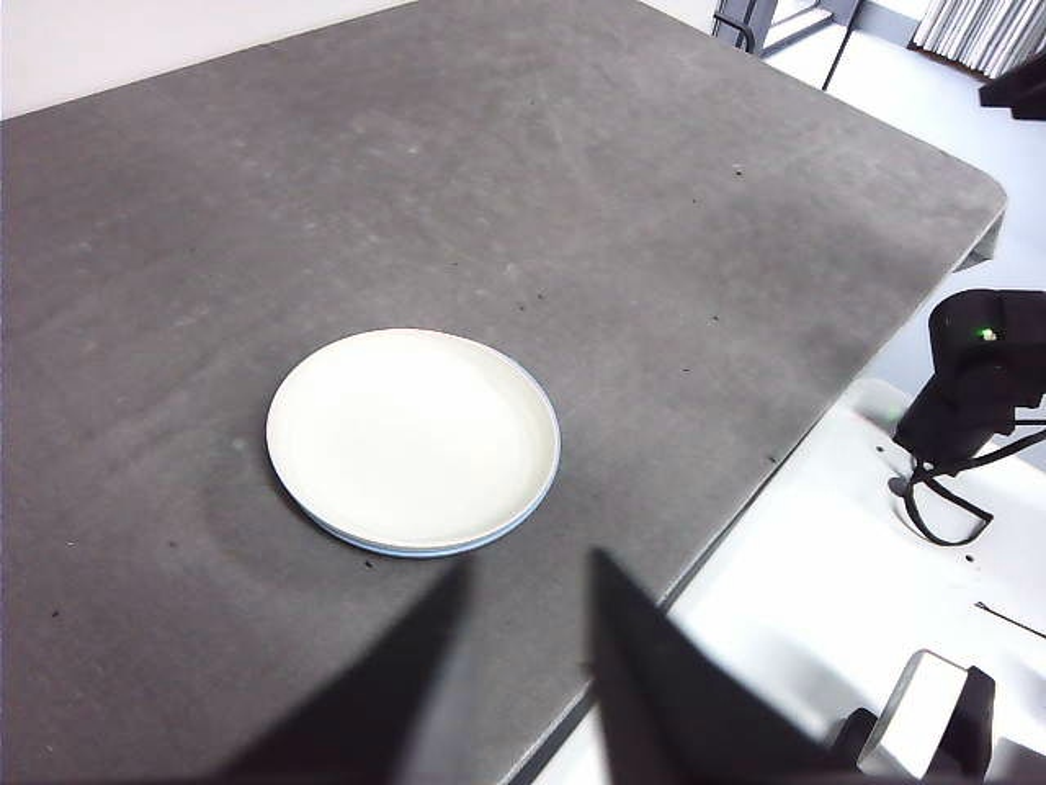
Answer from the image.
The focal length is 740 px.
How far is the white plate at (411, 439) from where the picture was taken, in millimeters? 547
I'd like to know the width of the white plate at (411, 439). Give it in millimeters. 207
